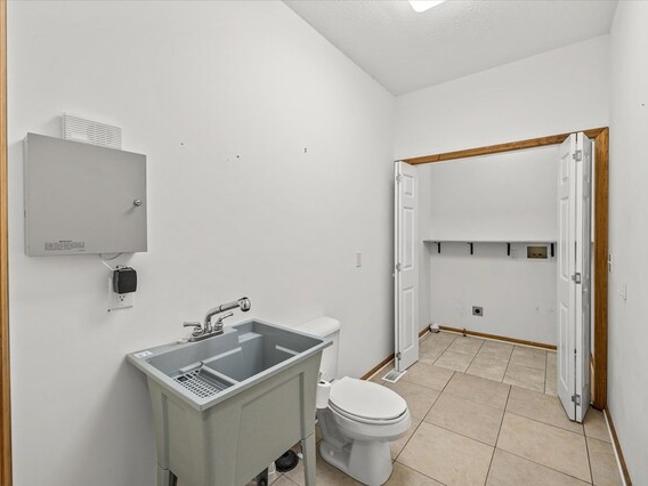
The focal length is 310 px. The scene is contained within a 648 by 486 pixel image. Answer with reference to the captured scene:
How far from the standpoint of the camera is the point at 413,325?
314 centimetres

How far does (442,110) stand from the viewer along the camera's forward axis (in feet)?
9.57

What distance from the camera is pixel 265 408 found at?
120cm

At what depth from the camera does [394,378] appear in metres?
2.82

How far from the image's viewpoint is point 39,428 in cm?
107

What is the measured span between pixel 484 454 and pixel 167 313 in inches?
77.4

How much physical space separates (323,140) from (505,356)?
2952 mm

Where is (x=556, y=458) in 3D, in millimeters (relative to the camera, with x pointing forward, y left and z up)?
(1805, -1377, -1273)

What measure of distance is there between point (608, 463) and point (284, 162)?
2.60 meters

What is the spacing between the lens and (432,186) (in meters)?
4.17

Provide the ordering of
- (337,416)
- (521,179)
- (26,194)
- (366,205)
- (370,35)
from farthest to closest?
(521,179) → (366,205) → (370,35) → (337,416) → (26,194)

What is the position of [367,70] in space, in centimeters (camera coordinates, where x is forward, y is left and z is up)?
(275, -39, 152)

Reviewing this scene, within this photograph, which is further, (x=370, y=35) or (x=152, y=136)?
(x=370, y=35)

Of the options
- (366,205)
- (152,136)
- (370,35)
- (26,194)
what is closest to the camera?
(26,194)

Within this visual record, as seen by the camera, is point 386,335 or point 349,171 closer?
point 349,171

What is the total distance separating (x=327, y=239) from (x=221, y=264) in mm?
916

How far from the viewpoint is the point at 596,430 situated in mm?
2031

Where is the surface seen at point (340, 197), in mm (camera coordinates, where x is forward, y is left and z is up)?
(2454, -134, 353)

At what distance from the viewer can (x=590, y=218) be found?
7.30 ft

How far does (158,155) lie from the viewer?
4.48 feet

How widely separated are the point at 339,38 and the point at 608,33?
6.38ft

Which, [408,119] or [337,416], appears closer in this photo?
[337,416]

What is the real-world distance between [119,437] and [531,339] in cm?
398
